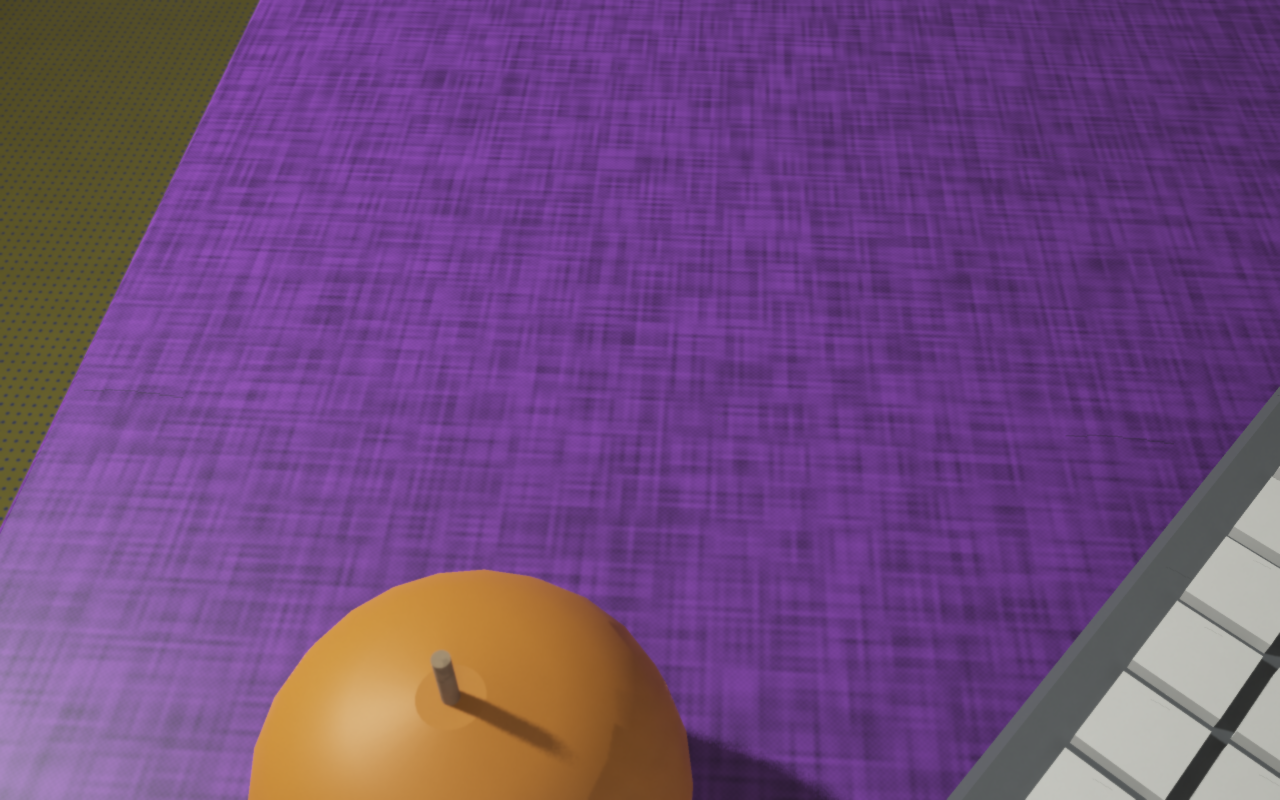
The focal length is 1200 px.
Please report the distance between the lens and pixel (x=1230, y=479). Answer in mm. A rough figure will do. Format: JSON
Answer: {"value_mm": 234}
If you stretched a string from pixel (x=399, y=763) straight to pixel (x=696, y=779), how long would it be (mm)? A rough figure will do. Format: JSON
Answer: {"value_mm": 74}
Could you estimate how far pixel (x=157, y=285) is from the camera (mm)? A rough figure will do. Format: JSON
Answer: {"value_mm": 291}
